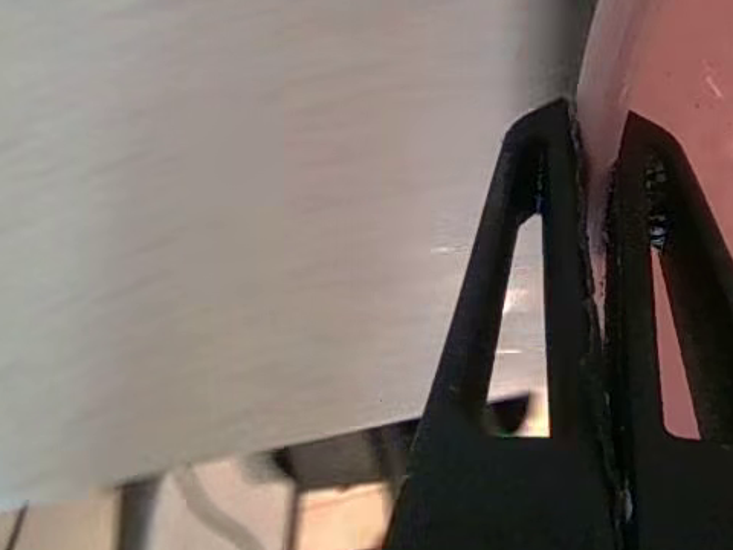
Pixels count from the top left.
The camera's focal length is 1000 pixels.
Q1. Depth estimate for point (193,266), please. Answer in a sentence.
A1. Looking through the camera, point (193,266) is about 33.4 centimetres away.

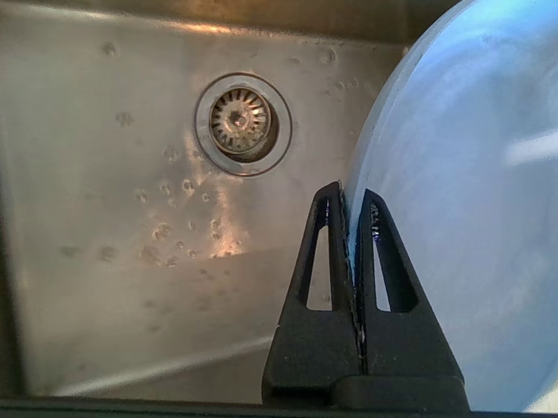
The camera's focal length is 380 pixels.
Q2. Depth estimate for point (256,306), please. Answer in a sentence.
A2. Looking through the camera, point (256,306) is about 48.1 centimetres away.

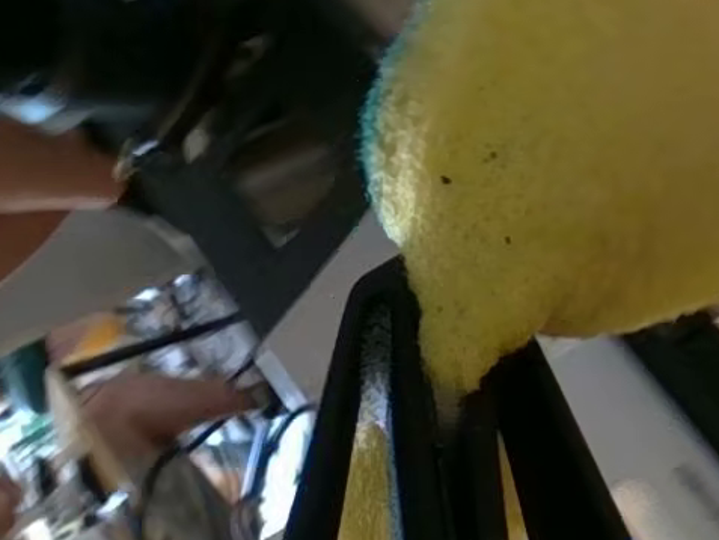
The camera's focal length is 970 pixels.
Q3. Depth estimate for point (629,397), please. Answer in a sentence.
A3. Looking through the camera, point (629,397) is about 35.6 centimetres away.

